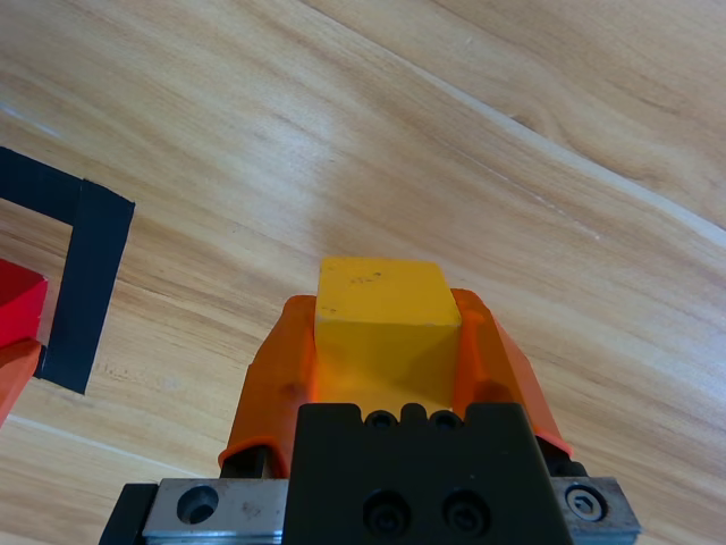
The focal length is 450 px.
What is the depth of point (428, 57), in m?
0.145
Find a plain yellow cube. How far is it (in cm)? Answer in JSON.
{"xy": [387, 312], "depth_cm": 12.3}
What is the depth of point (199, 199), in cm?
16.6
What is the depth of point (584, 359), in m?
0.198
